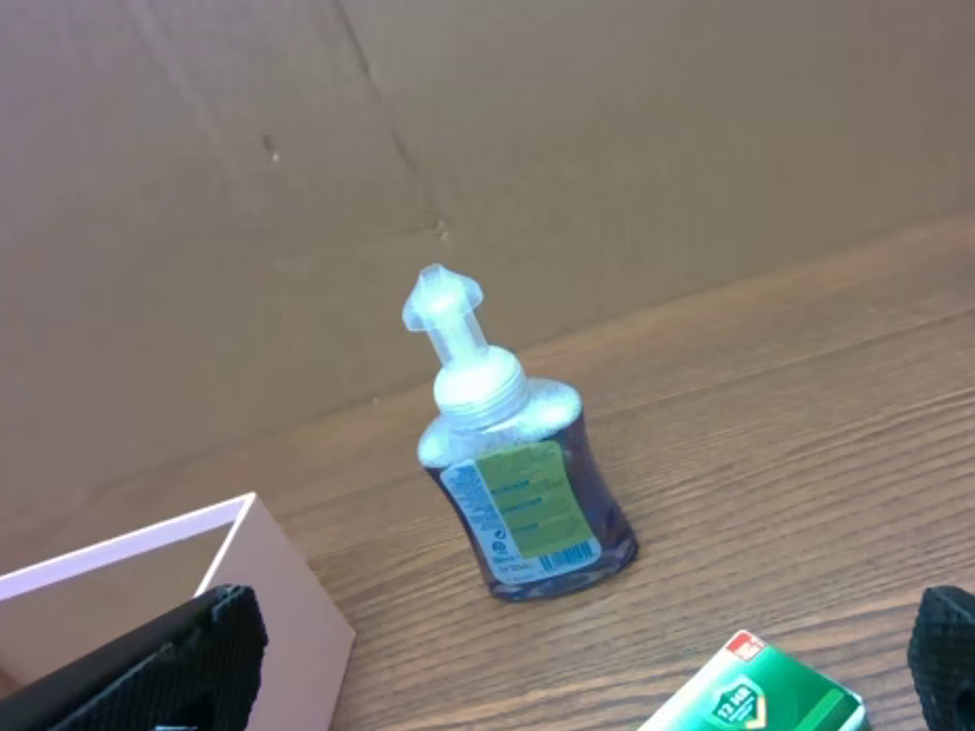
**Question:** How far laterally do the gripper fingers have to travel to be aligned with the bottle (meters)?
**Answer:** Left: 0.033 m.

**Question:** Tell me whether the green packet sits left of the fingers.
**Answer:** No.

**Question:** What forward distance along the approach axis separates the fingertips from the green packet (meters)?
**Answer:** 0.093 m.

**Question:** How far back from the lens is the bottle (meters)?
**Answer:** 0.310 m.

